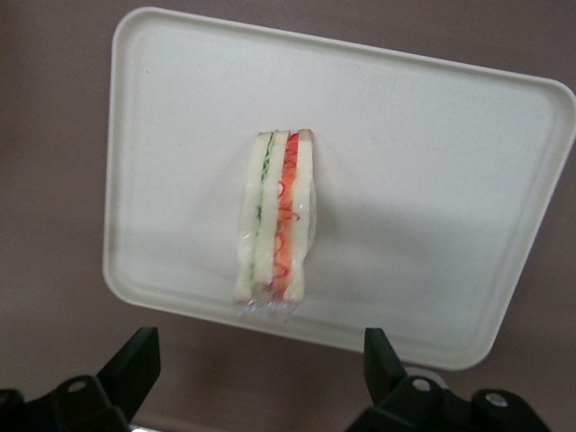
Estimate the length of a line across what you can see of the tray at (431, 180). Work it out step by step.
Real size ≈ 38.9 cm
Opposite edges: (108, 153), (538, 232)
Apparent size = √((538 − 108)² + (232 − 153)²) = 437 px
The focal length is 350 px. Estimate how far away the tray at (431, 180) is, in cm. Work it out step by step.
Depth = focal length × real size ÷ apparent size = 350 × 38.9 ÷ 437 = 31.2 cm
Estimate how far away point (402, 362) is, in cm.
34.6
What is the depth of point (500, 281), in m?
0.318
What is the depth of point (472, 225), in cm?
30.8
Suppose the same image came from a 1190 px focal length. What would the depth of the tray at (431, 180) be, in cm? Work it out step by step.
Depth = focal length × real size ÷ apparent size = 1190 × 38.9 ÷ 437 = 105.9 cm
